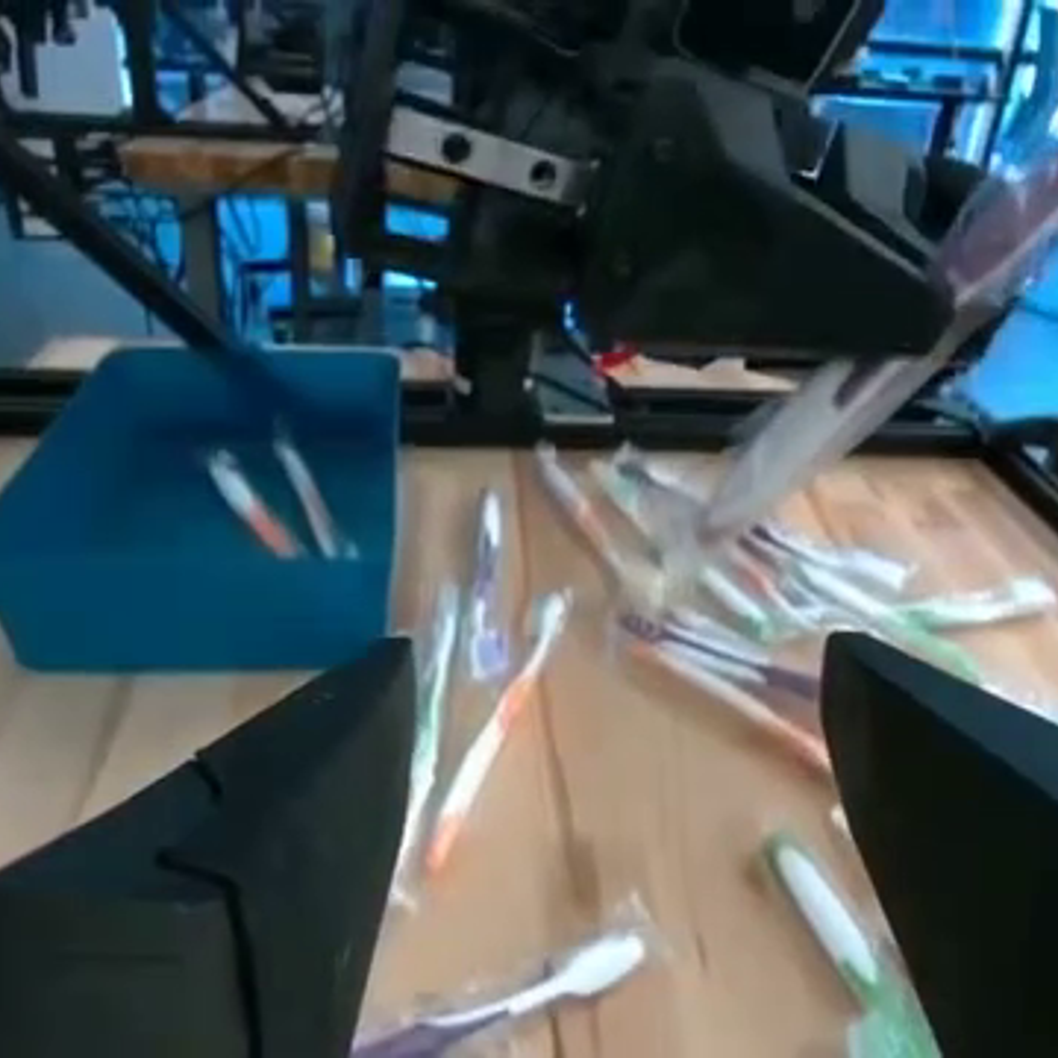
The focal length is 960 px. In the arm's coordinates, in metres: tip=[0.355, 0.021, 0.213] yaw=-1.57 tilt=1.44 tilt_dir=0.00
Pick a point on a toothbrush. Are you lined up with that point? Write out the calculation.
Toothbrush: pixel (609, 956)
Going straight down, the gripper lands: below the picture
Error right in the picture ≈ 0.016 m
Error up in the picture ≈ 0.129 m
Picture right, in the arm's axes = (cos(yaw), sin(yaw)) = (cos(-1.57), sin(-1.57)) = (0.001, -1.000)
Picture up, in the arm's axes = (-sin(yaw), cos(yaw)) = (1.000, 0.001)
Move = error right × picture right + error up × picture up = 0.016 × (0.001, -1.000) + 0.129 × (1.000, 0.001) = (0.129, -0.016) m
Target = tip + move = (0.355, 0.021) + (0.129, -0.016) = (0.484, 0.005) m
Distance to move = √(0.129² + (-0.016)²) = 0.130 m
Lined up (within 0.02 m)? 0.130 ≥ 0.02, so no
